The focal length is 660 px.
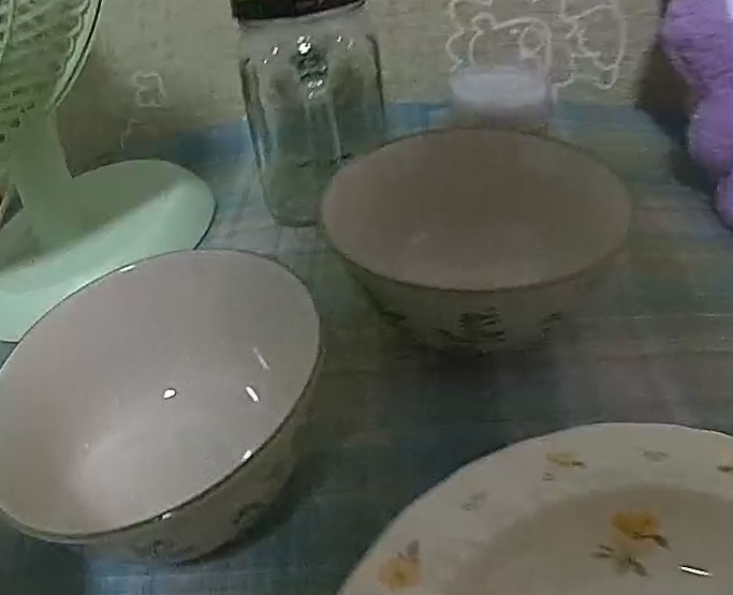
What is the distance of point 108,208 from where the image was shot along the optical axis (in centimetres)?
40.1

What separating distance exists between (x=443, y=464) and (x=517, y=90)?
208mm

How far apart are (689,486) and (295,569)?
13.8 centimetres

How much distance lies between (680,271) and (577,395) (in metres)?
0.112

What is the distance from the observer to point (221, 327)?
0.808 ft

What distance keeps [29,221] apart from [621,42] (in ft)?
1.342

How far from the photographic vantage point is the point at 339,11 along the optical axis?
312 millimetres

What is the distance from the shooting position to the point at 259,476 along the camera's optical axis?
0.180 m

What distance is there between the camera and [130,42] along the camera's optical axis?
444 millimetres

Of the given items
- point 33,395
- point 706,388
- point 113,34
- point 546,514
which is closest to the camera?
point 546,514

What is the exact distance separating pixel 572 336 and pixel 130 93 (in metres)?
0.374

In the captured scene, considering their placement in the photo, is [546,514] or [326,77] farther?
[326,77]

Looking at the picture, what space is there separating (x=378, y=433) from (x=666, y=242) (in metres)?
0.201

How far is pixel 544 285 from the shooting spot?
0.710 feet

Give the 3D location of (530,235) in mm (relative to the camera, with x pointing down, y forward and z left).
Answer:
(-30, 293, -73)

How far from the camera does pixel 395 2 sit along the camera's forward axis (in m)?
0.427

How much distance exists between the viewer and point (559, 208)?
284 millimetres

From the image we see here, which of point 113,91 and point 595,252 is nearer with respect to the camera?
point 595,252

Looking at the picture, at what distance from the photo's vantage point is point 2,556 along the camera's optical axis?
0.237 meters

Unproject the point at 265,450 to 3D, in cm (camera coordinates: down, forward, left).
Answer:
(4.1, 17.5, 2.8)

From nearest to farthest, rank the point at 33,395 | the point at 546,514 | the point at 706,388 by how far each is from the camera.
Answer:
the point at 546,514 → the point at 33,395 → the point at 706,388

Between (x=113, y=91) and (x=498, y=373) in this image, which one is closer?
(x=498, y=373)

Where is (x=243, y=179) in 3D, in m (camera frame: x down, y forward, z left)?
(-0.083, 0.442, 0.084)
